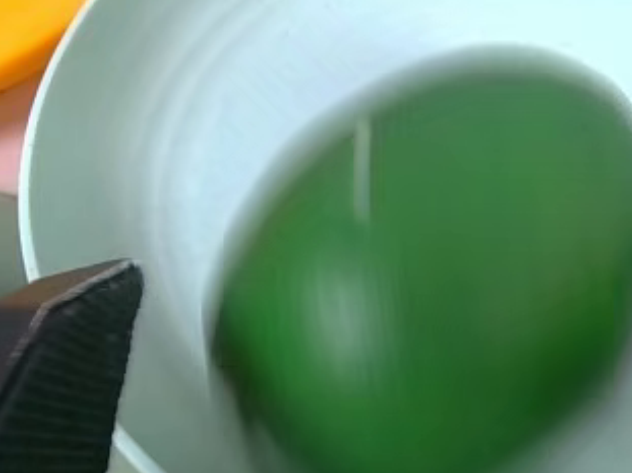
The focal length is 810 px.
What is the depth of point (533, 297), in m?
0.10
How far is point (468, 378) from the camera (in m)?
0.10
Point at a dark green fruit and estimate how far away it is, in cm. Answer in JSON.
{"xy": [444, 285], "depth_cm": 9.9}
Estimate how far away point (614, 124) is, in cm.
13.2
